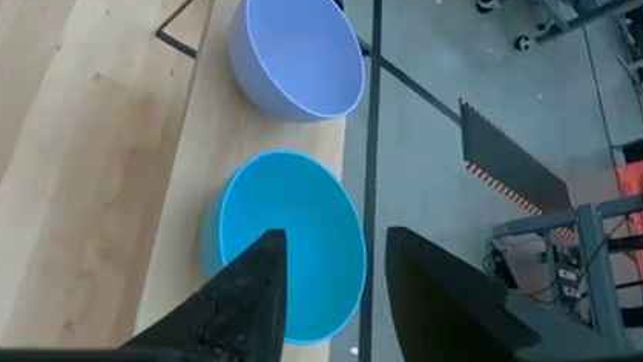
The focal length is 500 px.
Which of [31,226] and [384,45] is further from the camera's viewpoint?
[384,45]

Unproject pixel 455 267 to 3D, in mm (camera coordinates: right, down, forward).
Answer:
(22, 14, 86)

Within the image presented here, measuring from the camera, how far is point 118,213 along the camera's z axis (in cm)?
51.6

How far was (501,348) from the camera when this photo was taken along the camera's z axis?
62 millimetres

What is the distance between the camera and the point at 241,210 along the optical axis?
1.397 ft

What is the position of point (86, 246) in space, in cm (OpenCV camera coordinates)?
(-23.7, 6.6, 48.4)

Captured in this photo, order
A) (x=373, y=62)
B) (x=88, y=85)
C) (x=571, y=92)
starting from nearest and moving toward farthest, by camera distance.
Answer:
(x=88, y=85) → (x=373, y=62) → (x=571, y=92)

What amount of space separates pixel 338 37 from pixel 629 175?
17.172ft

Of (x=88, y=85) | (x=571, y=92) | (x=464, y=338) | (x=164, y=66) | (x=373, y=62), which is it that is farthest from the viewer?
(x=571, y=92)

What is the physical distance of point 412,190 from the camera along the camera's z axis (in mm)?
2437

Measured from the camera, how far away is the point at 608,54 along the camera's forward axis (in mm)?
5966

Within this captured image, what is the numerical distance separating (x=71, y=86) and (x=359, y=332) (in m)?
1.627

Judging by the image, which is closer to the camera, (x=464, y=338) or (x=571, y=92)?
(x=464, y=338)

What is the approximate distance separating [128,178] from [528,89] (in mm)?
3890

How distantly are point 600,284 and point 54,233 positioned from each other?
2.564 meters

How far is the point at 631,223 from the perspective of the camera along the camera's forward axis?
2795mm

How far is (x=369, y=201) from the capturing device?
2182 millimetres

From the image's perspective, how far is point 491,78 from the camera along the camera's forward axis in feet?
11.452

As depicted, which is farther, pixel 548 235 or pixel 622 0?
pixel 622 0

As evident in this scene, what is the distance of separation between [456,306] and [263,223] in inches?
14.96

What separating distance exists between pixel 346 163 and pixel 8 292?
1776mm

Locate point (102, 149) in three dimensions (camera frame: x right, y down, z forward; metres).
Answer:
(-0.238, -0.034, 0.520)

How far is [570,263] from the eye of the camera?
2831mm
